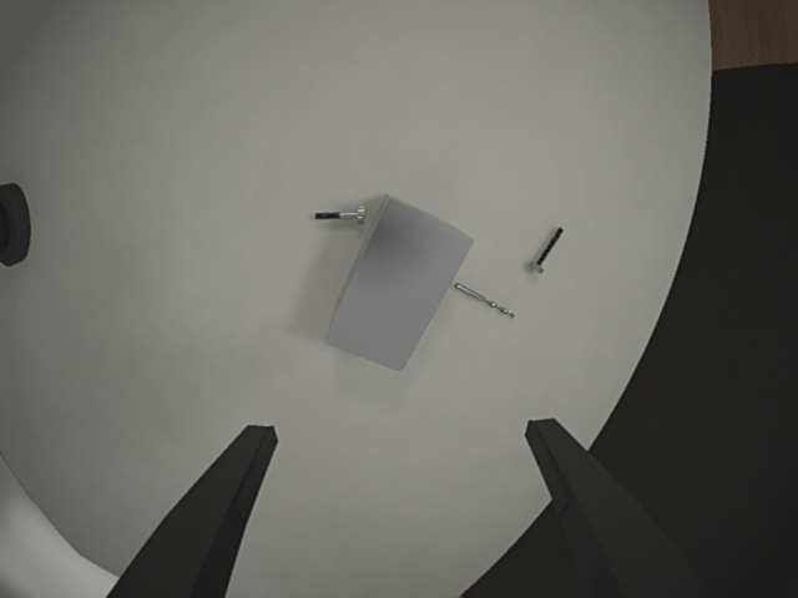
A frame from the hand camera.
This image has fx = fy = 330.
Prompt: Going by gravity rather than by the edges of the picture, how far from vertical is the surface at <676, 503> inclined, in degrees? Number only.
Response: 0

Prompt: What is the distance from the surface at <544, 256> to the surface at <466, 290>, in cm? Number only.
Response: 6

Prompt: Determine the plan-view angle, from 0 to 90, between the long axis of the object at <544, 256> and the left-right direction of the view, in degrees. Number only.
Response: 58

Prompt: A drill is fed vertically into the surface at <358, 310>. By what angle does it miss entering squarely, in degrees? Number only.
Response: 0

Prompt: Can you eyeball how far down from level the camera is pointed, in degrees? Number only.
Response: 69

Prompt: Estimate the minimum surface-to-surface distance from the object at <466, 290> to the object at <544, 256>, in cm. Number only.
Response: 4

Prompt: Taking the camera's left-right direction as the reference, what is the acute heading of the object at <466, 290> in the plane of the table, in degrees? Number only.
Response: 28

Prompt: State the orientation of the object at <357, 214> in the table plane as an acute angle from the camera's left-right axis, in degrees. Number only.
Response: 1

